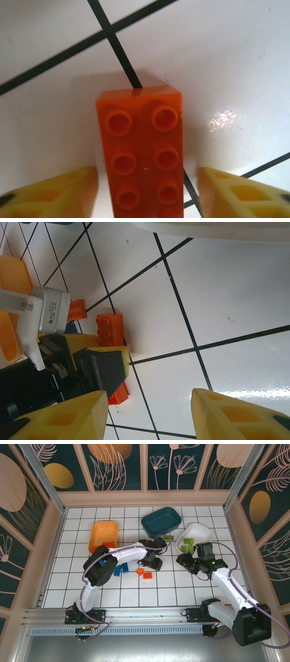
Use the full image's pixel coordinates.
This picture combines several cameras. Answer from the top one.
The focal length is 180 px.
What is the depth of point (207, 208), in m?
0.079
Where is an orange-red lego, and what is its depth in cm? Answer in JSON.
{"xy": [143, 136], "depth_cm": 6.8}
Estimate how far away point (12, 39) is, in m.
0.072
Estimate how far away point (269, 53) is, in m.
0.083
